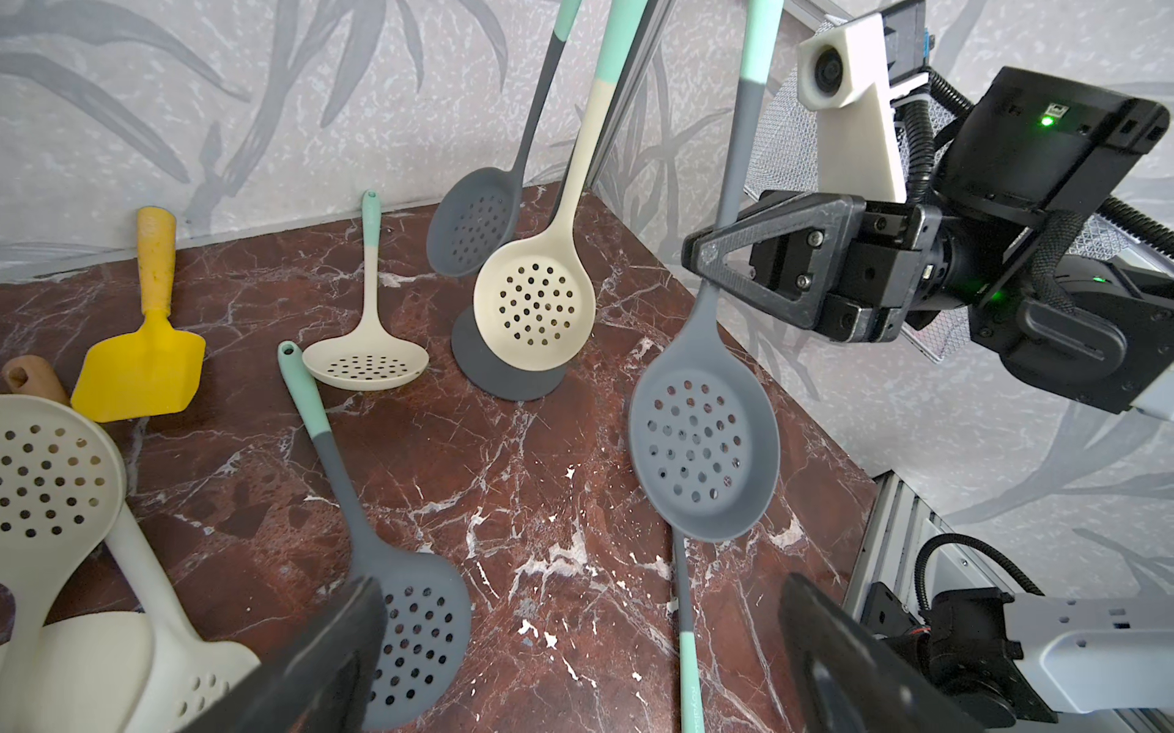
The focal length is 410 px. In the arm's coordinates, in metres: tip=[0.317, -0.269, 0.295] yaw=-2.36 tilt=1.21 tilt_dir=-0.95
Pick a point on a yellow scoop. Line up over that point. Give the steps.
Yellow scoop: at (140, 370)
Where the gripper would land: (435, 695)
Gap right in the image ≈ -0.263 m
Gap up in the image ≈ 0.184 m
Image right, in the arm's axes = (cos(yaw), sin(yaw)) = (cos(-2.36), sin(-2.36)) = (-0.710, -0.704)
Image up, in the arm's axes = (-sin(yaw), cos(yaw)) = (0.704, -0.710)
Move = gap right · image right + gap up · image up = -0.263 · (-0.710, -0.704) + 0.184 · (0.704, -0.710) = (0.316, 0.055) m
New position = tip + move = (0.317, -0.269) + (0.316, 0.055) = (0.633, -0.214) m
Distance to move = √(0.316² + 0.055²) = 0.321 m
Lined up before the move (within 0.02 m)? 0.321 ≥ 0.02, so no
